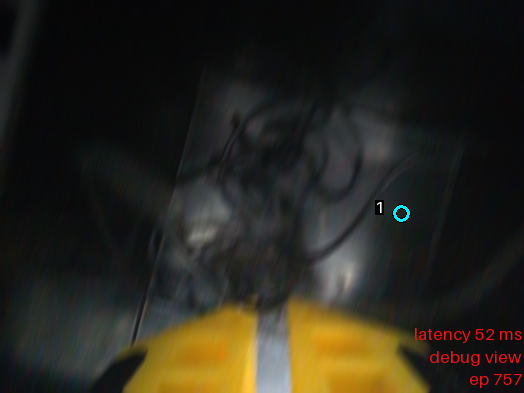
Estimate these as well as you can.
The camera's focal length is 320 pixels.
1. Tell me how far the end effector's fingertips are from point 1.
0.059 m.
